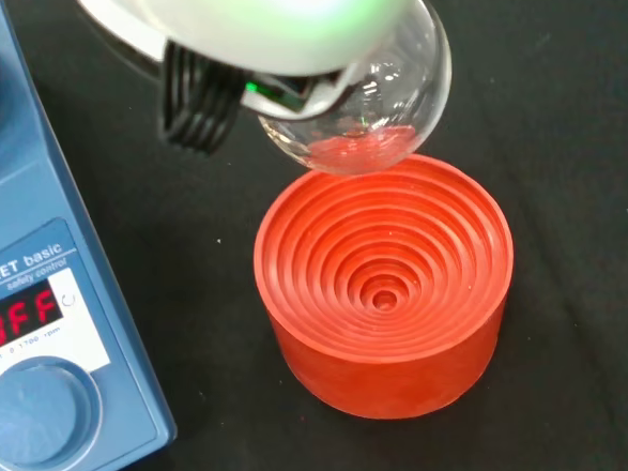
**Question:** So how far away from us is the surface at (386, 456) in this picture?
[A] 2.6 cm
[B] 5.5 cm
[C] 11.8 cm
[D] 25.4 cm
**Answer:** D

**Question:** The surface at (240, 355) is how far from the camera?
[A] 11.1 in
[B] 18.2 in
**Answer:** A

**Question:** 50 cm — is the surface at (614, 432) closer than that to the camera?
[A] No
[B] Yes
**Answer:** B

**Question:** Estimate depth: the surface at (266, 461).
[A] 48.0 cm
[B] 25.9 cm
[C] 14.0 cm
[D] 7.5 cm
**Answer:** B

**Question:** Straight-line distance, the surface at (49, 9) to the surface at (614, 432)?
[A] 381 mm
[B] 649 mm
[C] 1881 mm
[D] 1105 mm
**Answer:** A

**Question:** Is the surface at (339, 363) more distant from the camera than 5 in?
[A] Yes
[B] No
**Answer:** A

